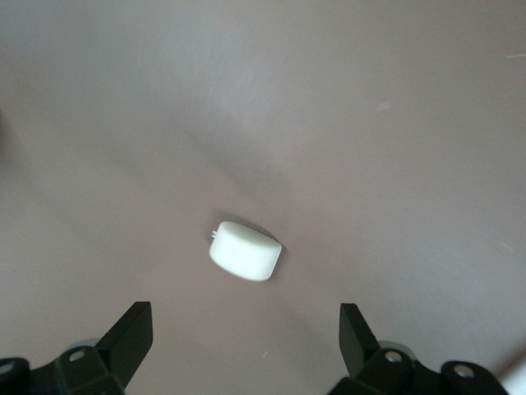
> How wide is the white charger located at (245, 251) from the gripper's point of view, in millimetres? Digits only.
61
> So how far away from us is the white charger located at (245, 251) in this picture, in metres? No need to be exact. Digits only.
0.27
